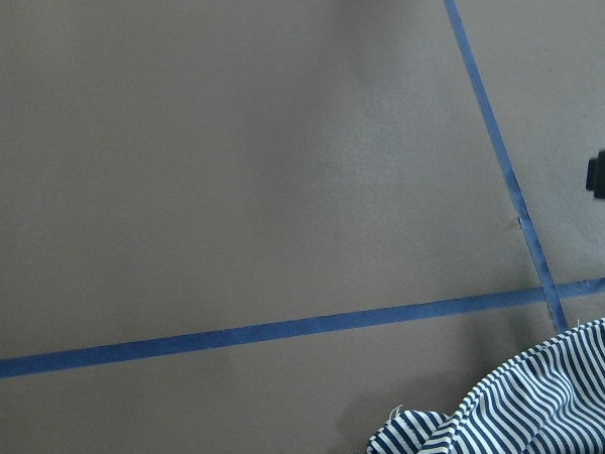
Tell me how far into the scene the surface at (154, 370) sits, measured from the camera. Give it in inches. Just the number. 10.5
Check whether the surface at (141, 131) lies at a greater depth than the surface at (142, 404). Yes
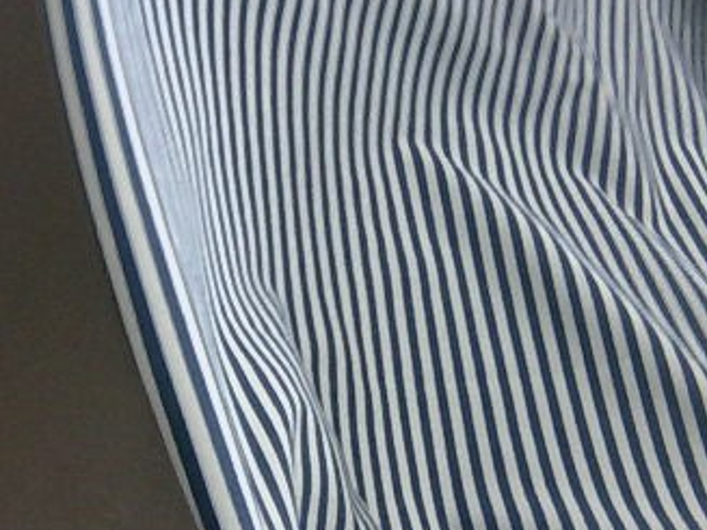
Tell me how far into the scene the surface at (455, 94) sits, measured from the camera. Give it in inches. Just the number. 13.0
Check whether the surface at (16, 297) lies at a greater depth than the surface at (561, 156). No
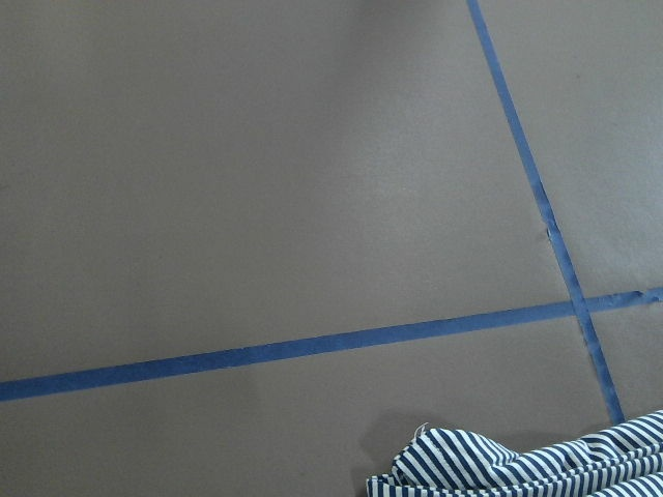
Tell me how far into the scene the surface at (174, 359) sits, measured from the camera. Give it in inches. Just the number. 10.7
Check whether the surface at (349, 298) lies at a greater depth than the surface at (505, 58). No
